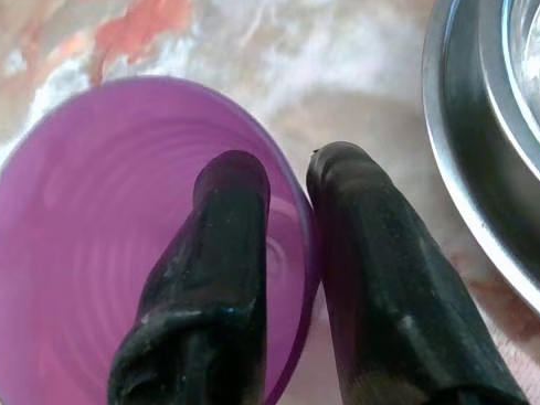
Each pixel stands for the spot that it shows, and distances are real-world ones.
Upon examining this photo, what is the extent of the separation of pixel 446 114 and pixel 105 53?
18.6cm

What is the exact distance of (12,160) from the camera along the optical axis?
12.5 cm

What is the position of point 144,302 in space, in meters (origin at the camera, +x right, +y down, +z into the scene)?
(-0.019, 0.015, 0.068)

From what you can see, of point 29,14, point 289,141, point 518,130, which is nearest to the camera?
point 518,130

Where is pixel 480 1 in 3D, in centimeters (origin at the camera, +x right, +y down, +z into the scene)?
(5.5, -5.2, 11.5)

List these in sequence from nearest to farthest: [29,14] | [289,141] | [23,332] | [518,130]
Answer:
[518,130] < [23,332] < [289,141] < [29,14]

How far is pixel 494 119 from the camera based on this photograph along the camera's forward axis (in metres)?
0.104

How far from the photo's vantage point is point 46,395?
0.381 feet

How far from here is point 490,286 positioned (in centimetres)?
12.7

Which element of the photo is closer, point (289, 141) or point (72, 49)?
point (289, 141)

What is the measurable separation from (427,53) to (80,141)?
10.9cm

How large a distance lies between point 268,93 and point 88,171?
0.265 feet

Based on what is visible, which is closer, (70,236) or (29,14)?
(70,236)

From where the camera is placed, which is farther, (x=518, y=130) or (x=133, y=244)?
(x=133, y=244)

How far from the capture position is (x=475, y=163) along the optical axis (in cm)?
11.8

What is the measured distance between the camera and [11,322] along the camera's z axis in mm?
127

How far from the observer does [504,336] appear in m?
0.121

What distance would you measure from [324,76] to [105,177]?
92mm

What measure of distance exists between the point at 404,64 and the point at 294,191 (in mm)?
92

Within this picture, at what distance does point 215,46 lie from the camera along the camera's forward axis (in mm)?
207

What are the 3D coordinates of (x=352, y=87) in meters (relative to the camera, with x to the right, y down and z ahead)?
(0.031, -0.044, 0.170)

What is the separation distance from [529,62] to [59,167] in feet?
0.479

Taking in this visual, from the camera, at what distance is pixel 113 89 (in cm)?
12.4
